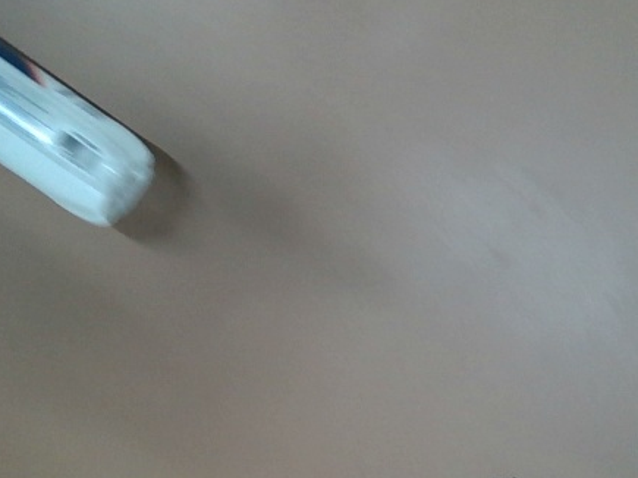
<question>Looking at this photo, what's the depth of the can at (15, 106)?
A: 5.3 inches
B: 9.4 inches
C: 28.6 inches
D: 16.4 inches</question>
<answer>D</answer>
<question>The can at (15, 106) and the spot at (374, 135): distance?
A: 5.4 inches
B: 19.2 inches
C: 2.9 inches
D: 10.2 inches</question>
<answer>D</answer>
<question>Need depth of the spot at (374, 135) from the camera.
A: 8.6 inches
B: 4.1 inches
C: 18.2 inches
D: 2.0 inches</question>
<answer>C</answer>
<question>the camera and the spot at (185, 238) more than 30 inches apart?
A: Yes
B: No</question>
<answer>B</answer>
<question>Please report the distance between the lens and the spot at (82, 396).
A: 20.3 inches
B: 10.0 inches
C: 41.0 inches</question>
<answer>A</answer>
<question>Is the spot at (602, 123) nearer than 30 inches to the camera or not?
A: Yes
B: No</question>
<answer>A</answer>
<question>How far apart are the spot at (82, 396) and the spot at (602, 123) in real space, point to point?
A: 9.5 inches
B: 19.7 inches
C: 13.7 inches</question>
<answer>B</answer>
<question>How far does the camera sit from the spot at (192, 172)?
A: 18.9 inches
B: 9.0 inches
C: 39.5 inches</question>
<answer>A</answer>
